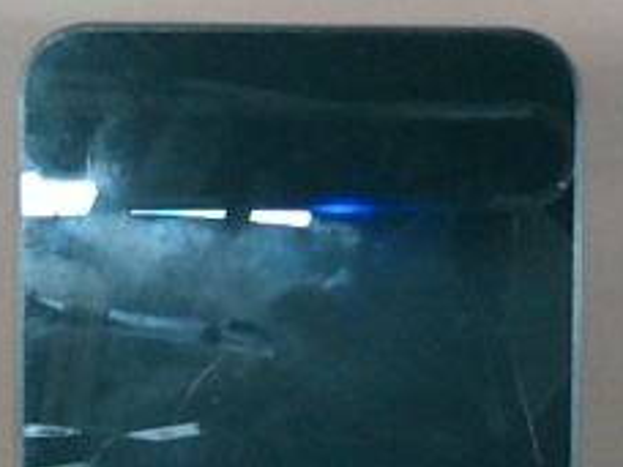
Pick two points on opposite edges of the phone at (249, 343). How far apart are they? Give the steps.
Real span ~ 7.4 cm
Opposite edges: (24, 342), (576, 346)
Apparent span = sqrt((576 - 24)**2 + (346 - 342)**2) = 552 px
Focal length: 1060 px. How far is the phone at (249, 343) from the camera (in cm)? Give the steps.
Depth = focal length * real span / apparent span = 1060 * 7.4 / 552 = 14.2 cm
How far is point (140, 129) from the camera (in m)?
0.140
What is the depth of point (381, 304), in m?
0.142
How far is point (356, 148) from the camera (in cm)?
14.1
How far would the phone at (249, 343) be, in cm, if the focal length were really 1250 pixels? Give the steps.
Depth = focal length * real span / apparent span = 1250 * 7.4 / 552 = 16.8 cm
